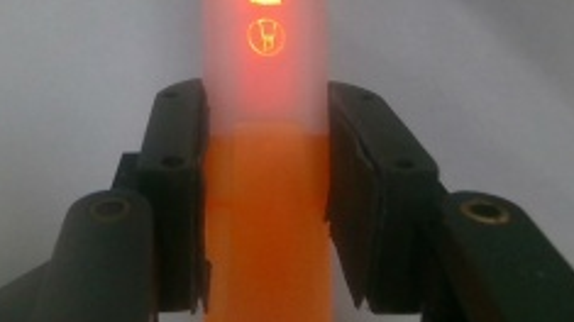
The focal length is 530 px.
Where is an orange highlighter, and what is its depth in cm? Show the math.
Position in the image: (269, 306)
Opposite edges: (205, 78), (325, 77)
Apparent span = sqrt((325 - 205)^2 + (78 - 77)^2) = 120 px
Real span ≈ 2.0 cm
Depth = focal length * real span / apparent span = 530 * 2.0 / 120 = 8.8 cm
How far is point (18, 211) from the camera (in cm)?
14.6
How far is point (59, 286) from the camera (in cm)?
5.4
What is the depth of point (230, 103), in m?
0.085
